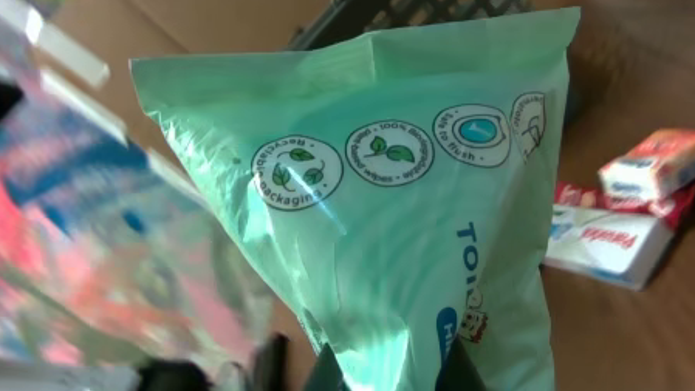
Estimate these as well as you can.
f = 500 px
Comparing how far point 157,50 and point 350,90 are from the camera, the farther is point 157,50.
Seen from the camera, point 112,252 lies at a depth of 1136 mm.
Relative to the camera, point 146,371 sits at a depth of 561 mm.
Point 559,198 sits 466 mm from the camera.
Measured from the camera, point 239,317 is 1217 mm away.
